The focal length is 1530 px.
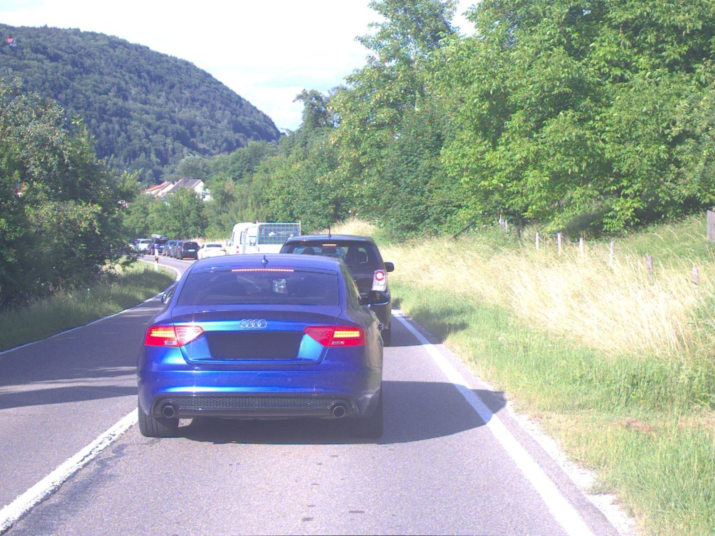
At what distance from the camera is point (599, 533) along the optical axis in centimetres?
798

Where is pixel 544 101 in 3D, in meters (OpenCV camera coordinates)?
(5.19, -4.61, 42.65)

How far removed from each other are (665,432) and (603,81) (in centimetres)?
3086

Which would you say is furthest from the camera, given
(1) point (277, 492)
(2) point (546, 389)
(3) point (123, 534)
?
(2) point (546, 389)

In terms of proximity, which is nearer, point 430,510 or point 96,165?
point 430,510

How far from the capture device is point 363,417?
1067 cm

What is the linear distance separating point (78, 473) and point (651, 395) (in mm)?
6107

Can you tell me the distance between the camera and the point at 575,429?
11.9 metres

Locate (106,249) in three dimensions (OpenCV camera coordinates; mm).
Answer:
(-7298, -554, 44547)

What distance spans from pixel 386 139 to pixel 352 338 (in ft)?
214

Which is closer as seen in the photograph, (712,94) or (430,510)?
(430,510)

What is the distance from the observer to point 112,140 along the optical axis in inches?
1758

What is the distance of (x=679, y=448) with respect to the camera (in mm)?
10337

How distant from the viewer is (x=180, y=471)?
1004 cm

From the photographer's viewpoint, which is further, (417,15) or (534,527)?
(417,15)

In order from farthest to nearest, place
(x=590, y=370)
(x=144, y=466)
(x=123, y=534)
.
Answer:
(x=590, y=370) → (x=144, y=466) → (x=123, y=534)

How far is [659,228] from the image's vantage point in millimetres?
43466

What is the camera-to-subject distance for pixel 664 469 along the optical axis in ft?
30.8

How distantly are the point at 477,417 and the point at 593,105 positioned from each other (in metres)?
29.5

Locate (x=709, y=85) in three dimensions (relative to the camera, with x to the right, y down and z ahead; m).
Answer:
(9.97, -5.14, 43.32)

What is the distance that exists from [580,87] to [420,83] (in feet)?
111

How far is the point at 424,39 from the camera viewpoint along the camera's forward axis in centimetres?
7793

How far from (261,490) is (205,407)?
1377mm
